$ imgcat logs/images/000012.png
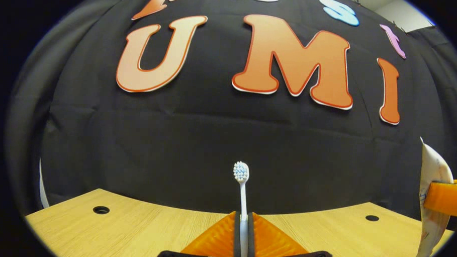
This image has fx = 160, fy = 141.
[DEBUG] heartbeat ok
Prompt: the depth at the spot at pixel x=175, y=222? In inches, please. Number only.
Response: 14.4

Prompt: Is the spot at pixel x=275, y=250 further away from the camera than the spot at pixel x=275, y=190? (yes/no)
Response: No

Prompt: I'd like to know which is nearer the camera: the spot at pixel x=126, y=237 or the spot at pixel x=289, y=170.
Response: spot at pixel x=126, y=237

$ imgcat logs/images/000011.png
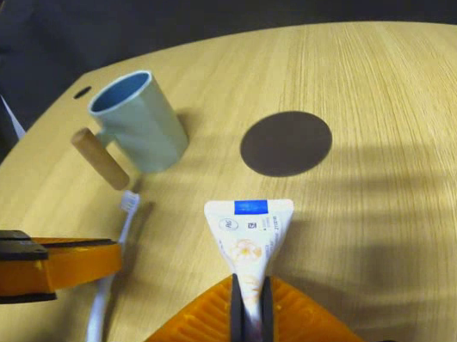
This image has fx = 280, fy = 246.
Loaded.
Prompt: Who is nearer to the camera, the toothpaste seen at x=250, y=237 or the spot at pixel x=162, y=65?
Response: toothpaste seen at x=250, y=237

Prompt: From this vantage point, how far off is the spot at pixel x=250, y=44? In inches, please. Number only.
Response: 16.4

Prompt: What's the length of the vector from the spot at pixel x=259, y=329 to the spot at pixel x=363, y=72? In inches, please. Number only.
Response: 12.4

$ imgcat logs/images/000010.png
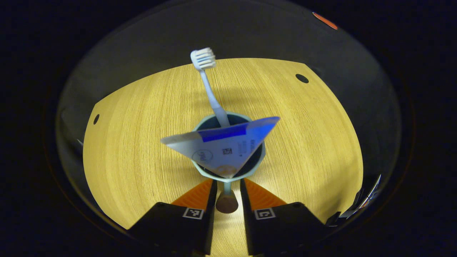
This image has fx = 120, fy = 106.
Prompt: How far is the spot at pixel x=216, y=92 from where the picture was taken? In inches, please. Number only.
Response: 10.8

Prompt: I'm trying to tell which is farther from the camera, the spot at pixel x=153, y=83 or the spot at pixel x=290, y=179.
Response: spot at pixel x=153, y=83

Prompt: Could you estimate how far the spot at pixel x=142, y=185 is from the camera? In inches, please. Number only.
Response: 7.3

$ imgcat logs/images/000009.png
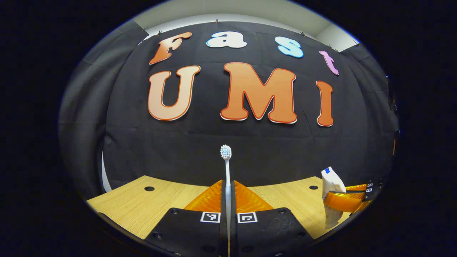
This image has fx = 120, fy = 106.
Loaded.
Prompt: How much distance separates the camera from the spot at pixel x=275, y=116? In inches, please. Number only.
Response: 20.2

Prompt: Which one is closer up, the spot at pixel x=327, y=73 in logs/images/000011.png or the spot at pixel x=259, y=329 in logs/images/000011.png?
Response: spot at pixel x=259, y=329 in logs/images/000011.png

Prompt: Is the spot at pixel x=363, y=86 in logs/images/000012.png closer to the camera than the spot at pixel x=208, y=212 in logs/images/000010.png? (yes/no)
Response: No

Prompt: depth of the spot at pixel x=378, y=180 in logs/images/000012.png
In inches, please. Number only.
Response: 16.8

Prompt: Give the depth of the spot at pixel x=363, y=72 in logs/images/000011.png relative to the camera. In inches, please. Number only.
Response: 11.0

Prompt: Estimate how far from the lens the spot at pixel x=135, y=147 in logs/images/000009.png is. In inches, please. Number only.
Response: 19.8

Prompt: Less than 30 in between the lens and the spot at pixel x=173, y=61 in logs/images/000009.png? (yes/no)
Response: Yes

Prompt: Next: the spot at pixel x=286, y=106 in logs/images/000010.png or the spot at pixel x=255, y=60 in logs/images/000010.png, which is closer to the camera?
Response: spot at pixel x=286, y=106 in logs/images/000010.png

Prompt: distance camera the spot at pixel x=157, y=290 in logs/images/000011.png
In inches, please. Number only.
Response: 7.5

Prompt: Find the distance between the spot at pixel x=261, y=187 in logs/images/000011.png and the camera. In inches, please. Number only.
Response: 8.8

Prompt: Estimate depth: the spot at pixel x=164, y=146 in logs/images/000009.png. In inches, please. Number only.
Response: 20.3

